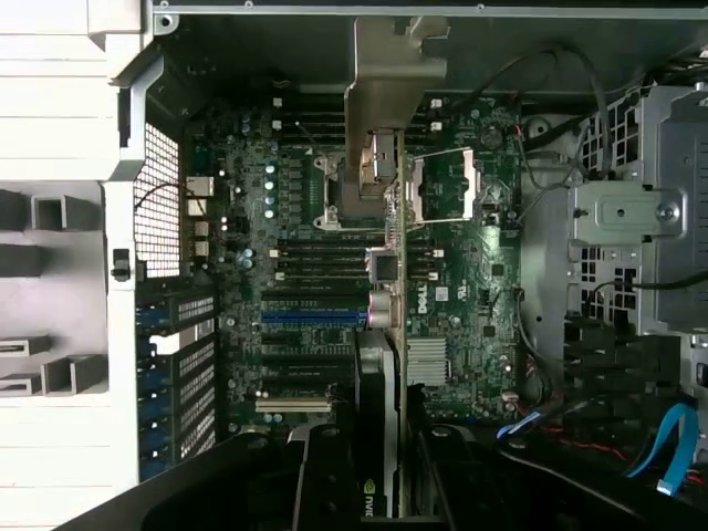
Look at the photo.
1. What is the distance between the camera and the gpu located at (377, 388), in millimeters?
approx. 129 mm
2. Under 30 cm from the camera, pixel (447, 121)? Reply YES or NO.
NO
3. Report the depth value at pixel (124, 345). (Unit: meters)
approx. 0.257 m
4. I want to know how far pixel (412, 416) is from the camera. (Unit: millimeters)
approx. 129 mm
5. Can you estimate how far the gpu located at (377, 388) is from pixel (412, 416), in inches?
approx. 0.5 in
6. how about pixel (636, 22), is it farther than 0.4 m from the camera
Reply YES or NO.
NO
